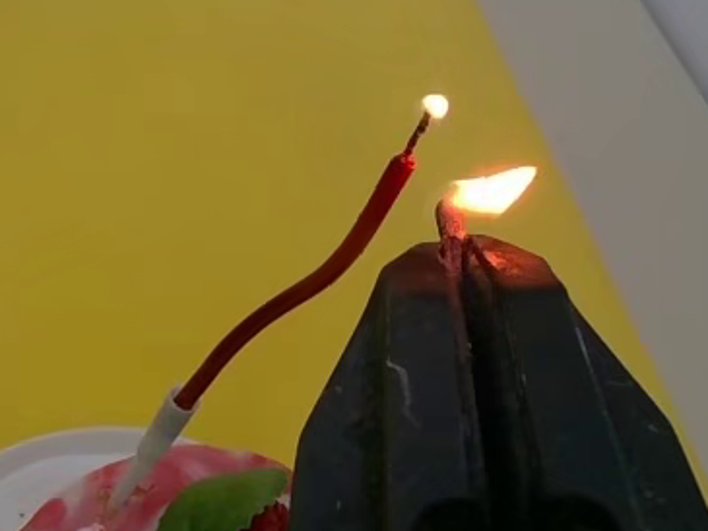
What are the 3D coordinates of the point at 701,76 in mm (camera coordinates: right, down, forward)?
(303, -164, 627)

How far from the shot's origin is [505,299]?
7.9 cm

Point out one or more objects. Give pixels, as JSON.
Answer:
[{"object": "match", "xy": [450, 216]}, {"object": "dark red candle", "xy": [303, 283]}]

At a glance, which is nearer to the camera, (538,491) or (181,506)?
(538,491)

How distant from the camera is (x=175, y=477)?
0.493 ft

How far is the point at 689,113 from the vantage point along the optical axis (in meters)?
0.581

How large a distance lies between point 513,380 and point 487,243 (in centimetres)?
2.7

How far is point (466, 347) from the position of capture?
73 mm

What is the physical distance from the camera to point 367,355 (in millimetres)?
75

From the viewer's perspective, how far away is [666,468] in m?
0.064

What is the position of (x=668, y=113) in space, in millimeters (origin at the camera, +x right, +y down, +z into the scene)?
(242, -117, 559)

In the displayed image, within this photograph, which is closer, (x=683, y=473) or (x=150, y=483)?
(x=683, y=473)

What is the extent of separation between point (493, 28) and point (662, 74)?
0.197 m

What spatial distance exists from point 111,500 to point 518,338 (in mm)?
99

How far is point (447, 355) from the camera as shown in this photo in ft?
0.232

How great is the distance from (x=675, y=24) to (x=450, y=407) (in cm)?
68.4

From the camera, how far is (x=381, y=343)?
74 mm
